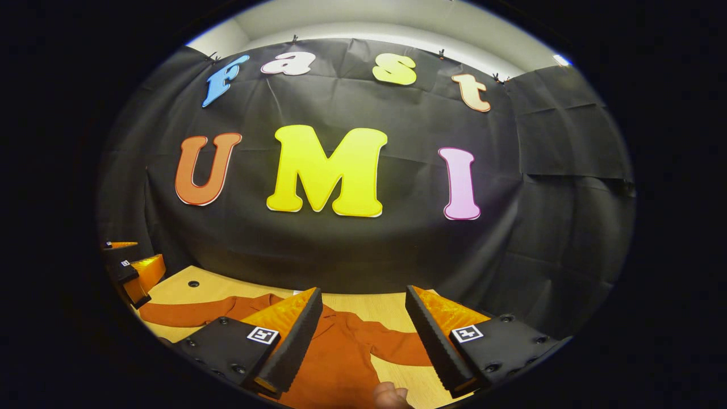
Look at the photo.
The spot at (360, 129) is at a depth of 515 mm.
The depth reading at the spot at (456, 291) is 675 mm.
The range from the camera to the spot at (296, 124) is 481 mm.
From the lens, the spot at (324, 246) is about 542 mm away.
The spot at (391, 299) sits 597 mm from the camera.
